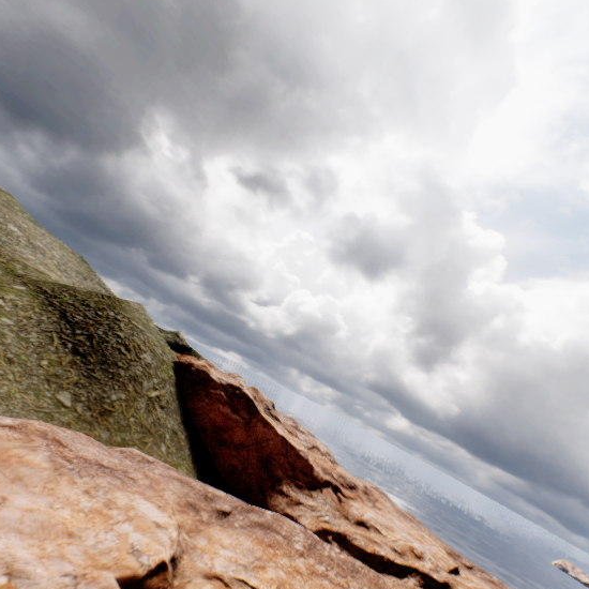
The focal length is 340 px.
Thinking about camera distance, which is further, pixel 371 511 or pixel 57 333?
pixel 371 511

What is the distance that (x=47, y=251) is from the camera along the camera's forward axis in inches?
2421

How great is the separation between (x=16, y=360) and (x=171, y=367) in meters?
17.0

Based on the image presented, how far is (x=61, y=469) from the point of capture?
19652mm

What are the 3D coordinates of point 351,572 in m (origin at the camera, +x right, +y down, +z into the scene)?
(4.38, 21.28, 25.31)

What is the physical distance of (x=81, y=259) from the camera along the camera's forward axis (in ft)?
244

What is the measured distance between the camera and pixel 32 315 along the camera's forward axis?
3278 centimetres

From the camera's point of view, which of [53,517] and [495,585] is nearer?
[53,517]

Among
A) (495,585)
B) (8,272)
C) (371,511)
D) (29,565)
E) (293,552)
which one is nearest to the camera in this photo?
(29,565)

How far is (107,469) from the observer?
2206 centimetres

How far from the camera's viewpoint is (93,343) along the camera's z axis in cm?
3406

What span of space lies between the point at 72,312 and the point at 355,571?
116ft

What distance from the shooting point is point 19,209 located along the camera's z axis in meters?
80.7

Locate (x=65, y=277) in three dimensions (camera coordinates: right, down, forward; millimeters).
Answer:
(-38887, -2604, 59523)

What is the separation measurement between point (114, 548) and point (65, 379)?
17623 millimetres

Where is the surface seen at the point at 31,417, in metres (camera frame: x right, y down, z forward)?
(-18.27, 8.62, 24.04)

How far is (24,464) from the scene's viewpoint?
18620 mm

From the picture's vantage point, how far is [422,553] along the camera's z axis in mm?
38840

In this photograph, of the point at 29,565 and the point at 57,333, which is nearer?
the point at 29,565

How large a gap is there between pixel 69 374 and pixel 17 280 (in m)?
14.9

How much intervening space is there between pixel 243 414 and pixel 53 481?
24833 millimetres

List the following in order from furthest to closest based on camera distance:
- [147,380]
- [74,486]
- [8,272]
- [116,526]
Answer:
[8,272] → [147,380] → [74,486] → [116,526]

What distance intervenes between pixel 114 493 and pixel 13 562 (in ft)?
23.4
